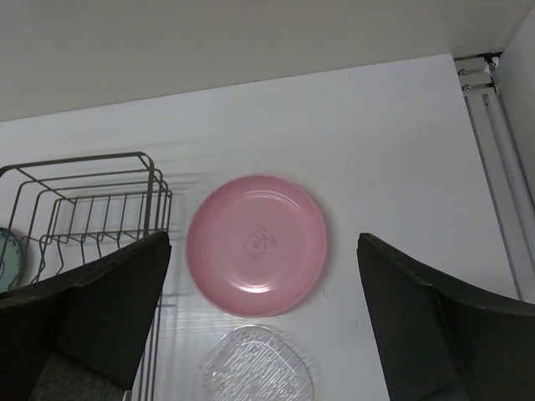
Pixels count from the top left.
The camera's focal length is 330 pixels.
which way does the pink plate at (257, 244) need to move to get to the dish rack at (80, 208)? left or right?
left
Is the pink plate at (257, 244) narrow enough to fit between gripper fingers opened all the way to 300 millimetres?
Yes
